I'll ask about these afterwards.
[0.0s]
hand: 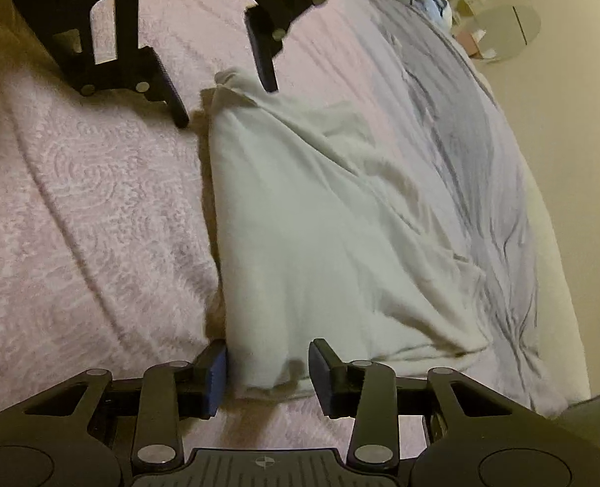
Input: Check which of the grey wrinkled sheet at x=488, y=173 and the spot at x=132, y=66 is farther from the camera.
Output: Farther: the grey wrinkled sheet at x=488, y=173
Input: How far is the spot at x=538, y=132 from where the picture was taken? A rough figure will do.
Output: Around 128cm.
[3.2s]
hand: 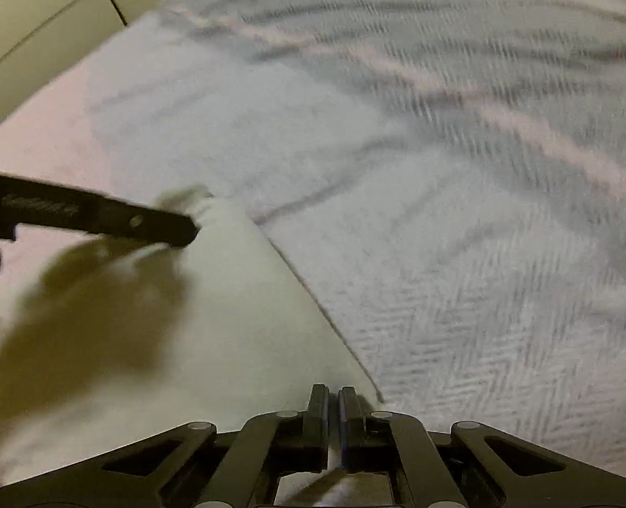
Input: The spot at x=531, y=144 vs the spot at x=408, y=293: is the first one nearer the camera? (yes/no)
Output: No
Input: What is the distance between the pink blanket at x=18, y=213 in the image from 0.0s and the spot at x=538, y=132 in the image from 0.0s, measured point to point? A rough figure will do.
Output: Looks like 169cm.
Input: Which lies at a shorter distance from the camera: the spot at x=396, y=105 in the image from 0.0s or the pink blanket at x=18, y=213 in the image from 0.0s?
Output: The pink blanket at x=18, y=213 in the image from 0.0s is closer to the camera.
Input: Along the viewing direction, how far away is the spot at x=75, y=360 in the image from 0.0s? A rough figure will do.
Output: Somewhere near 10cm.
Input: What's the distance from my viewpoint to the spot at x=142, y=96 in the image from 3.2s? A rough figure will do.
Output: Maybe 50cm.
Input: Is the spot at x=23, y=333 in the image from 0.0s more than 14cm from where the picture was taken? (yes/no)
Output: No
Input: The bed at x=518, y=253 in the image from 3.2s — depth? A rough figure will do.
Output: Estimated at 19cm.
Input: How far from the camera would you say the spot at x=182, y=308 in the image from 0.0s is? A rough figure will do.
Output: Estimated at 14cm.
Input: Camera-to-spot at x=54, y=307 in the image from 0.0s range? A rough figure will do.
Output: That's 10cm.
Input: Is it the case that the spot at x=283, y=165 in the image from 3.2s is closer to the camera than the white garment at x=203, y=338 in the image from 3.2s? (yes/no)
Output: No
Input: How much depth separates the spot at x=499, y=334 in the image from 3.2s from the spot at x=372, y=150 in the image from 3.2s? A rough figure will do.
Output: Depth difference is 10cm.
